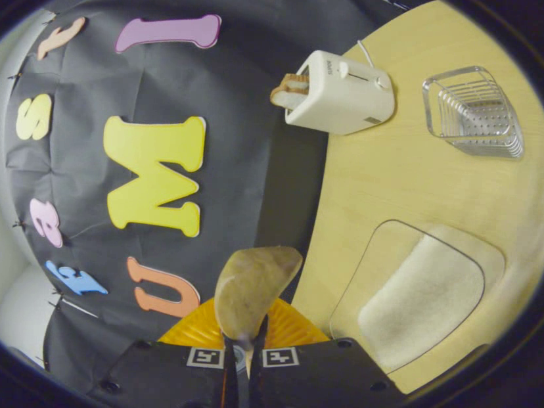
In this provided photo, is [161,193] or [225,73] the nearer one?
[225,73]

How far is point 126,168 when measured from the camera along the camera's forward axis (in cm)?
47.4

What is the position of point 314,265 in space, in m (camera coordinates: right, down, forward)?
(0.128, 0.200, 0.601)

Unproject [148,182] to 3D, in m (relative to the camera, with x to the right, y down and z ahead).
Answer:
(-0.320, -0.070, 0.501)

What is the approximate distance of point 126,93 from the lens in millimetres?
390

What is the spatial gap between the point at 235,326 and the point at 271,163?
49.5cm

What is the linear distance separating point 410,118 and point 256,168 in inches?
15.04

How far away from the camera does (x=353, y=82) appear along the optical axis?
28.8 cm

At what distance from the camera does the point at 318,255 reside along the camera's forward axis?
1.922 ft

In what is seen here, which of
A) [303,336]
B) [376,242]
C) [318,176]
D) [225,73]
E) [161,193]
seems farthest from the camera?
[318,176]

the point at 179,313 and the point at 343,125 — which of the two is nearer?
the point at 343,125

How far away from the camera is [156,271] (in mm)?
607

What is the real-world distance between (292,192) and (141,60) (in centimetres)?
58.2

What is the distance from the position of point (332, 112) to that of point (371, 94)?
0.311ft

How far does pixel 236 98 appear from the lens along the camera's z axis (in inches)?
18.19

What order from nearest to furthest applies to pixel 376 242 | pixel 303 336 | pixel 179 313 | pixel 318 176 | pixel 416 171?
1. pixel 303 336
2. pixel 416 171
3. pixel 376 242
4. pixel 318 176
5. pixel 179 313

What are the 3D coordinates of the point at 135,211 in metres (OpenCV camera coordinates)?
(-0.382, 0.021, 0.524)

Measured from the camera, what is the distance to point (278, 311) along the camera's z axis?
105 millimetres

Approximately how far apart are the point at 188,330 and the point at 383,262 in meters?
0.365

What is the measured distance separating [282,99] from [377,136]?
0.220 metres

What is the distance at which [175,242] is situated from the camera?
583 mm

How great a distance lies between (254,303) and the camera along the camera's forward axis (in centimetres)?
8.6

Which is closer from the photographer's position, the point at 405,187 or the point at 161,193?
the point at 405,187
